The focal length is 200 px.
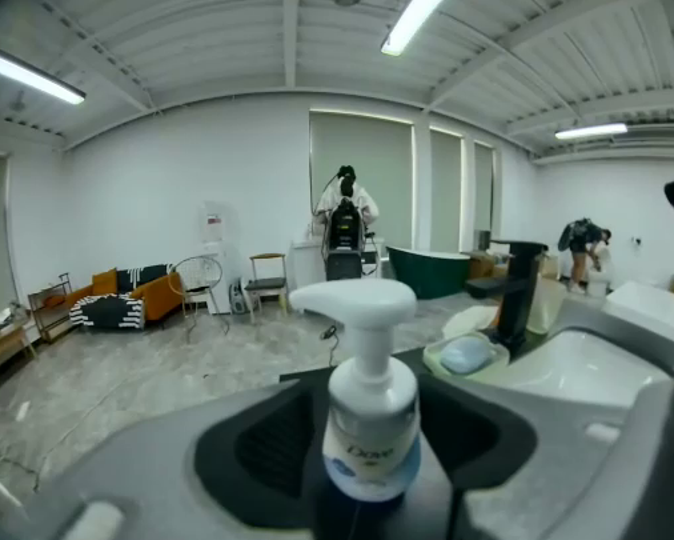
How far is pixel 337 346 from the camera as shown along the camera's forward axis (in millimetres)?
1618

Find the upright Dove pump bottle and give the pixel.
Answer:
[372, 411]

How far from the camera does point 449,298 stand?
7.855ft

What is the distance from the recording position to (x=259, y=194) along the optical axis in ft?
8.030

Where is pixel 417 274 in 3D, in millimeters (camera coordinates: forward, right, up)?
(2389, 1005, -46)

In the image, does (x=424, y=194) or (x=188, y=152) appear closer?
(x=188, y=152)

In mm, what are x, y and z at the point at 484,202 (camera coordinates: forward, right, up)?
(3143, 2753, 1333)

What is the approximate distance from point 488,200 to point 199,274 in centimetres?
494.7

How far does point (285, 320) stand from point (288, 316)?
9.0 centimetres

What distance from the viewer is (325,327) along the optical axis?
193.2cm

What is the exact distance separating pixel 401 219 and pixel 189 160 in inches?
121.09

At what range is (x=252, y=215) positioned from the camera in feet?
8.138

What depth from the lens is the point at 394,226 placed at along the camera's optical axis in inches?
117.61

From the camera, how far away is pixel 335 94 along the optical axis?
232.6 centimetres

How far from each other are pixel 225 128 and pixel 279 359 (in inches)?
109.32

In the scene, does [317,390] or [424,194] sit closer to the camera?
[317,390]

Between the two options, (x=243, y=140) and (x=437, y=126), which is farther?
(x=437, y=126)

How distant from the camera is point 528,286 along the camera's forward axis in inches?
9.61
